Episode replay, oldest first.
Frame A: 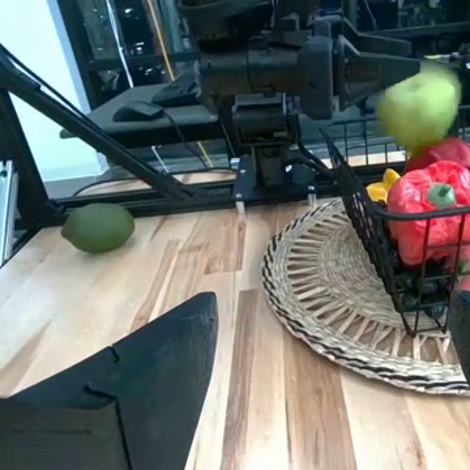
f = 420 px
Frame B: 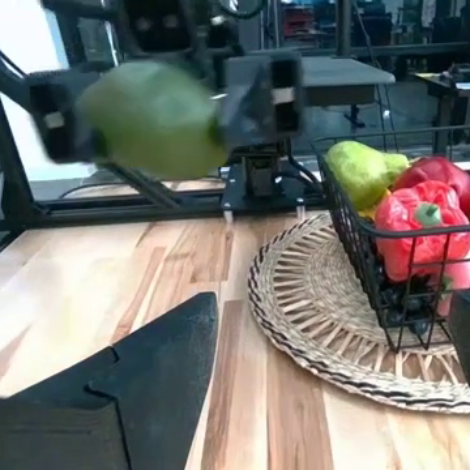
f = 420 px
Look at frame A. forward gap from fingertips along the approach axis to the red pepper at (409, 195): 20.7 cm
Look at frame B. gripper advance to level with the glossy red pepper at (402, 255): 19.3 cm
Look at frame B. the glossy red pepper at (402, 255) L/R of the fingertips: right
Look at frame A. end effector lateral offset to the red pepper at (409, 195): right by 7.0 cm
